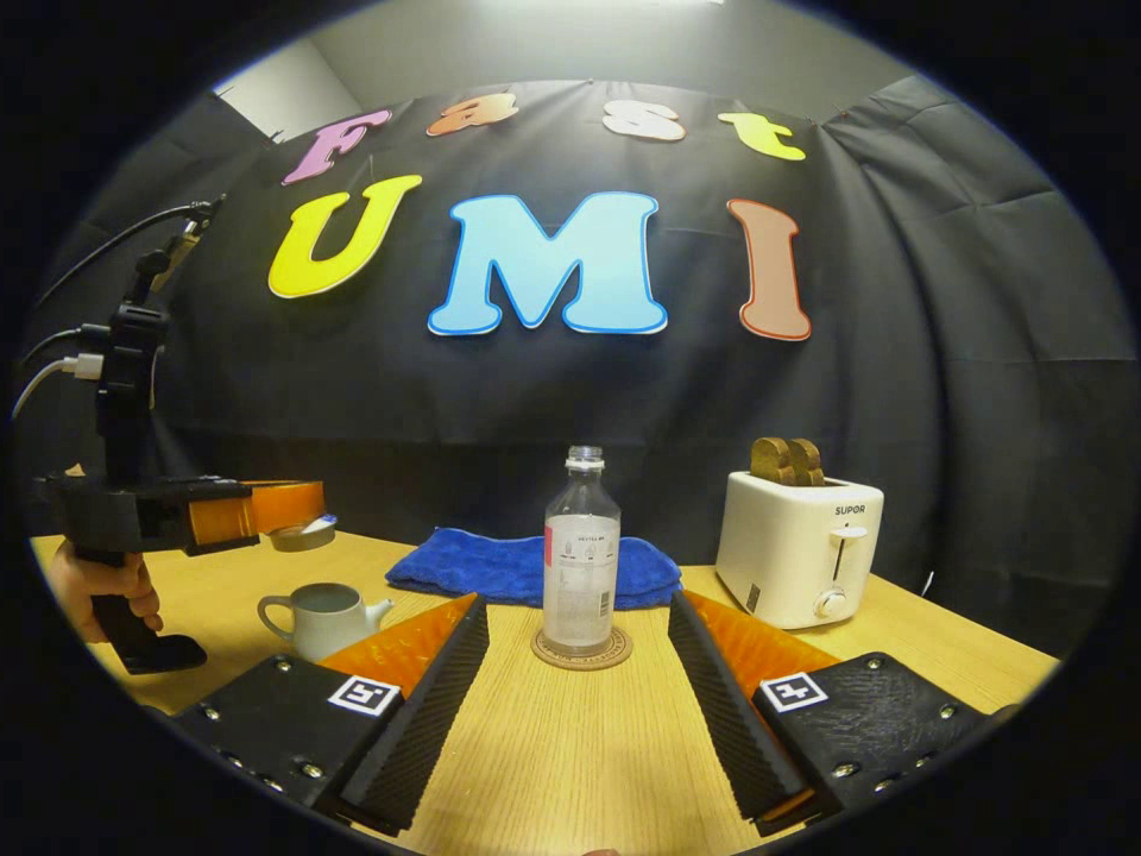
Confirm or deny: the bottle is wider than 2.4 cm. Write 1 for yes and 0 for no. 1
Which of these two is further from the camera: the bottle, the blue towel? The blue towel.
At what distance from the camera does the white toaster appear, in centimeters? The white toaster sits about 28.0 cm away.
